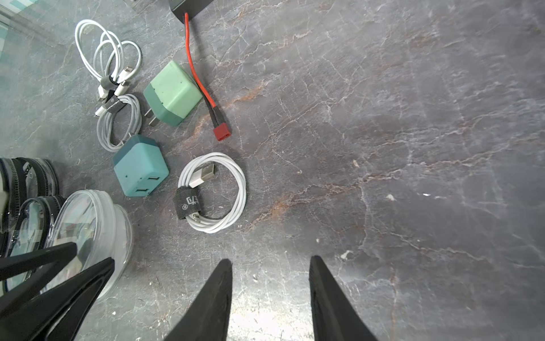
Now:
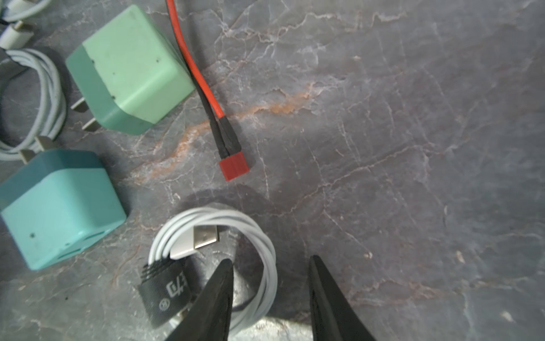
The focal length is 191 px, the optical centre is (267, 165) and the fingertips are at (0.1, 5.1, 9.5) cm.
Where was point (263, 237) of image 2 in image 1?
[236, 167]
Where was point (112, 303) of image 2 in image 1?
[161, 224]
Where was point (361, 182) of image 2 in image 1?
[292, 129]
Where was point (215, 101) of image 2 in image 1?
[211, 99]
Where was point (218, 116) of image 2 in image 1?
[212, 106]
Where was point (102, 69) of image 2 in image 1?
[158, 91]
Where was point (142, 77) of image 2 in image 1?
[175, 91]
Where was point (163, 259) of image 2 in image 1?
[186, 187]
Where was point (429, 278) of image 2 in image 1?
[337, 180]
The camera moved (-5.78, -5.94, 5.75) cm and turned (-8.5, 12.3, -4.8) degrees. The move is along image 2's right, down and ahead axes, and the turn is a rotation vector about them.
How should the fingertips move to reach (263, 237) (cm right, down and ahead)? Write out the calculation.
Match in image 1: (236, 167)
Lens distortion: small
Without the rotation = (236, 167) rotated by (8.5, -12.3, 4.8) degrees = (192, 133)
Shift in y = 133 - 237 = -104 px
Pixels from centre = 133 - 165 = -32 px
Depth = (focal length × move down - pixels from centre × move ahead) / shift = (191 × (-5.94) - (-32) × 5.75) / (-104) = (-1134.54 - (-184)) / (-104) = -950.54 / (-104) = 9.1 cm
Right of the camera ≈ -0.2 cm
Down from the camera ≈ 3.2 cm
From the fingertips = (right, down, depth) - fingertips = (-0.2, 3.2, 9.1) - (0.1, 5.1, 9.5) = (-0.3, -1.9, -0.4) cm
Would the fingertips close on that exact spot? no
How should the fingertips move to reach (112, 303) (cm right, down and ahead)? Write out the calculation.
Match in image 1: (161, 224)
Lens distortion: small
Without the rotation = (161, 224) rotated by (8.5, -12.3, 4.8) degrees = (100, 189)
Shift in y = 189 - 303 = -114 px
Pixels from centre = 189 - 165 = 24 px
Depth = (focal length × move down - pixels from centre × move ahead) / shift = (191 × (-5.94) - 24 × 5.75) / (-114) = (-1134.54 - 138) / (-114) = -1272.54 / (-114) = 11.2 cm
Right of the camera ≈ -9.1 cm
Down from the camera ≈ 7.6 cm
From the fingertips = (right, down, depth) - fingertips = (-9.1, 7.6, 11.2) - (0.1, 5.1, 9.5) = (-9.2, 2.5, 1.7) cm
Would the fingertips close on that exact spot? no
